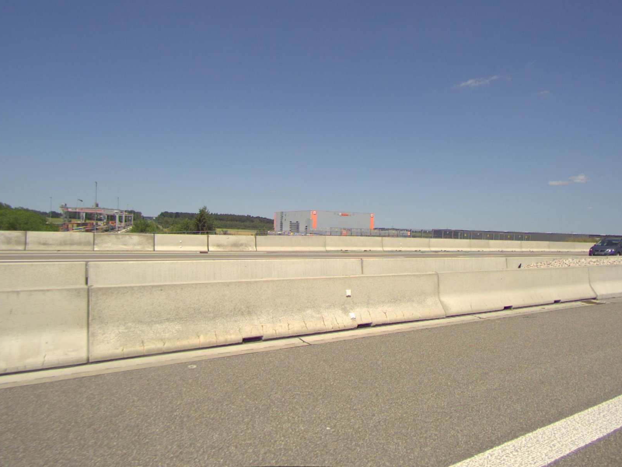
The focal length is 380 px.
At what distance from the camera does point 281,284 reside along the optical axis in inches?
224

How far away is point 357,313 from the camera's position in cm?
628

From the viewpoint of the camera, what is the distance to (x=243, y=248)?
2709 cm

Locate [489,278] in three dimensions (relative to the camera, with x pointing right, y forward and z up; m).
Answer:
(3.87, 8.52, -0.94)

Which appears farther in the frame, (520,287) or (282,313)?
(520,287)

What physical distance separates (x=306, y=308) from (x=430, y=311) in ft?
8.67

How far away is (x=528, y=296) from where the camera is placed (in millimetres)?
9060

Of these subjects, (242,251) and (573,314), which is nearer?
(573,314)

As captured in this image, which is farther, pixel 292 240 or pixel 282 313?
pixel 292 240

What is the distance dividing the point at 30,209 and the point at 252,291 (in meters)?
91.9

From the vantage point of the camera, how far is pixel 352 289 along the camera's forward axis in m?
6.39

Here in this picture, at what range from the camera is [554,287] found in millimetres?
9797

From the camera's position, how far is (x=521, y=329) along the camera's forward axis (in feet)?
21.6

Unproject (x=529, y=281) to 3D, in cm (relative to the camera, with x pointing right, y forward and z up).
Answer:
(514, 932, -110)

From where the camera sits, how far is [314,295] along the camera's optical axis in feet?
19.6

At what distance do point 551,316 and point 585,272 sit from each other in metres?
4.34

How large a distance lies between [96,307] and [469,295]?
6.86 metres

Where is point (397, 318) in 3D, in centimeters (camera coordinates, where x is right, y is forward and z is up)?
(148, 667, -140)

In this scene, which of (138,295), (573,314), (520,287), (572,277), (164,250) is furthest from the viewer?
(164,250)

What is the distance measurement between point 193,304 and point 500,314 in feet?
19.8

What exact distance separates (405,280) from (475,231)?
52022 millimetres

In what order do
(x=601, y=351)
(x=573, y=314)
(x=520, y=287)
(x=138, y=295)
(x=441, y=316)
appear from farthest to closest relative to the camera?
(x=520, y=287) > (x=573, y=314) > (x=441, y=316) > (x=601, y=351) > (x=138, y=295)

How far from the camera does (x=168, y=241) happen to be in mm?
24834
